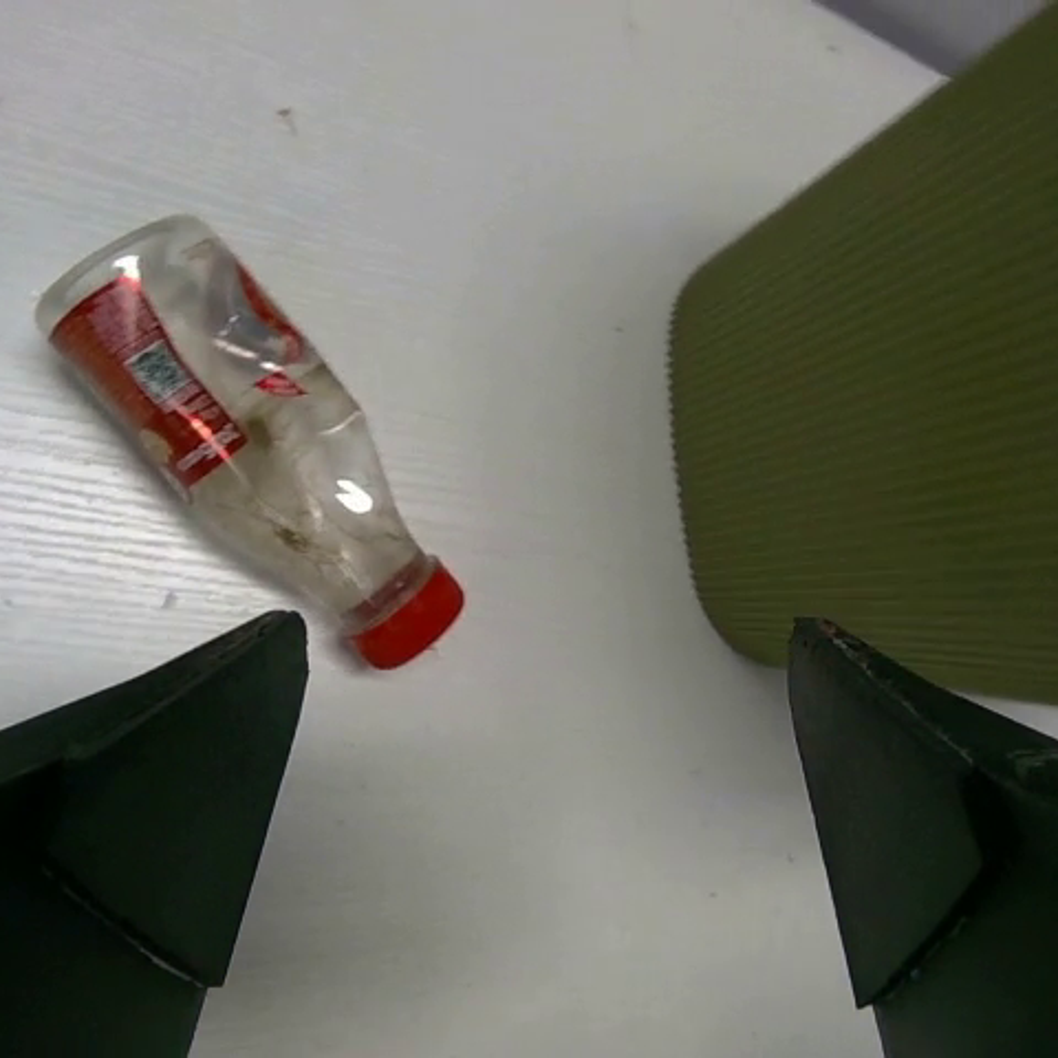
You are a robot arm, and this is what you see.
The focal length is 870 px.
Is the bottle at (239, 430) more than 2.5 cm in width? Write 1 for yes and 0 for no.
1
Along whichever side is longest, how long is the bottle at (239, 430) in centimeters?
14.6 cm
